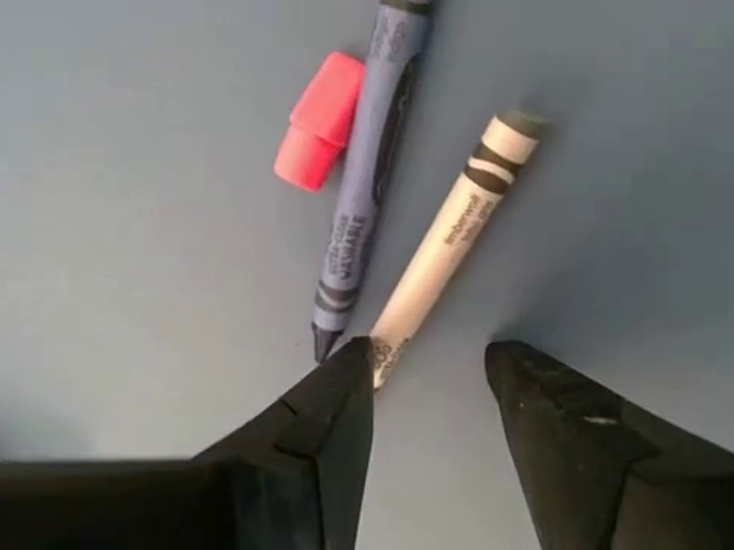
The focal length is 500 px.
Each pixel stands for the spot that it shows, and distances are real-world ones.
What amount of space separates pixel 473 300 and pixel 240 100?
62 millimetres

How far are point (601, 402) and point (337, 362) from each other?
0.043 metres

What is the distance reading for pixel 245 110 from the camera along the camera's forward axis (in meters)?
0.103

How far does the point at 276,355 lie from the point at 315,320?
2.1 centimetres

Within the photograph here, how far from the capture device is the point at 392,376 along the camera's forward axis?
11.7 cm

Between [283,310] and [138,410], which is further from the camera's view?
[138,410]

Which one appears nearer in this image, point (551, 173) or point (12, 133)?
point (551, 173)

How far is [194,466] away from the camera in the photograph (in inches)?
1.45

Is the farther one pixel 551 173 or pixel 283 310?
pixel 283 310

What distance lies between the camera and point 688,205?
0.260 ft

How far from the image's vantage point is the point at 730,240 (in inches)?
3.11

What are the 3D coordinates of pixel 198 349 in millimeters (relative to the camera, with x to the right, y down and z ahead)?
(-46, 20, 138)

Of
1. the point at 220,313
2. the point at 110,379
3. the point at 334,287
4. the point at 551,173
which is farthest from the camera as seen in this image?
the point at 110,379

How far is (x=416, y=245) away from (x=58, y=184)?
0.095 m

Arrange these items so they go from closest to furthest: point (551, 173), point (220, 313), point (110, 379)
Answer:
point (551, 173), point (220, 313), point (110, 379)

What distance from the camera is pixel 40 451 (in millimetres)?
193

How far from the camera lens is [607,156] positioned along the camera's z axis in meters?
0.081

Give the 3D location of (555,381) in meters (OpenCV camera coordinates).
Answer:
(0.031, 0.017, 0.080)

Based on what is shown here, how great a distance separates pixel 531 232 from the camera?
0.091 meters

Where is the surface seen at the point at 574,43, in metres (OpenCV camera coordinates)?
(0.033, -0.037, 0.076)

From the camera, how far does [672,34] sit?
0.233 ft

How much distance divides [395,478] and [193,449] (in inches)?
2.65

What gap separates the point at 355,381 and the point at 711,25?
0.075 meters
